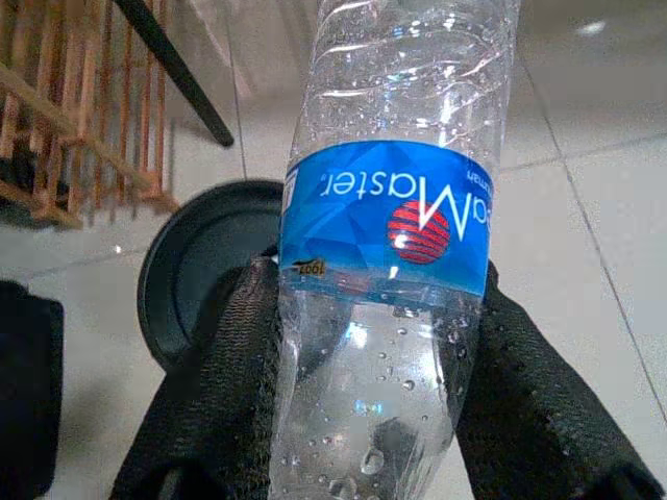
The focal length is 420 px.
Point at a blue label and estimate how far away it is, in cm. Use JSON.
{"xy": [397, 210], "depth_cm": 6.9}
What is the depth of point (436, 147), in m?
0.075
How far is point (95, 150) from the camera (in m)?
0.552
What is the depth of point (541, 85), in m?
0.682
